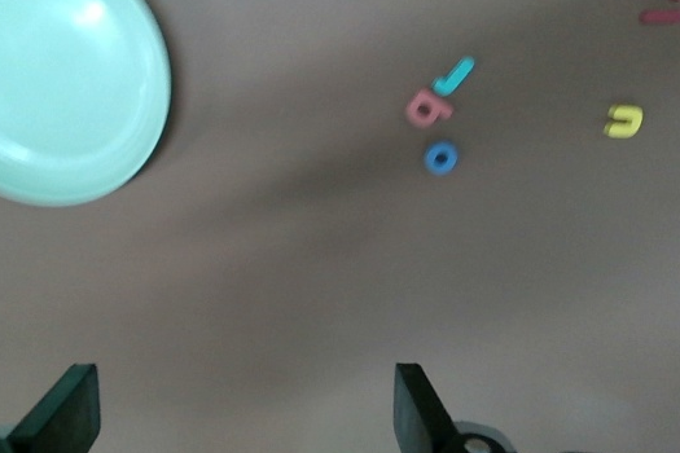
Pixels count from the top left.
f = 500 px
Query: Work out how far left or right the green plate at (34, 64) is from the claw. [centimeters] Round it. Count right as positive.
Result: -18
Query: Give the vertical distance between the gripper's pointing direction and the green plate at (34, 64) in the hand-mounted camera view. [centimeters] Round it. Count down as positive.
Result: -14
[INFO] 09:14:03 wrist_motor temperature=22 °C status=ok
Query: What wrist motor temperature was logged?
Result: The logged wrist motor temperature was 22 °C.
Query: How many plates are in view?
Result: Just one
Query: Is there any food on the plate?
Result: No, the part of the plate in view is empty.
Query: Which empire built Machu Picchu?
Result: The Inca Empire
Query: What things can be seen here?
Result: There is a mint-coloured plate, some small colourful letter-like pieces, and two dark gripper fingers on a grey surface.
